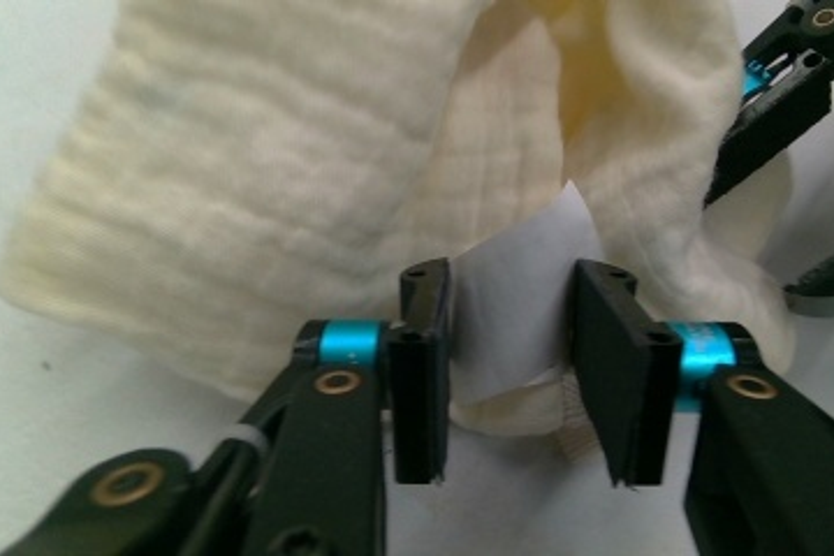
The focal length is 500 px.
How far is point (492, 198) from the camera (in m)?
0.108
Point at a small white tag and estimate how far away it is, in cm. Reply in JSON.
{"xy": [513, 272], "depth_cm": 9.4}
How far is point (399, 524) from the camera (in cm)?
10.2
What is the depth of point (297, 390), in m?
0.067
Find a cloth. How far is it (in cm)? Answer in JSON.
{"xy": [311, 142], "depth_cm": 9.6}
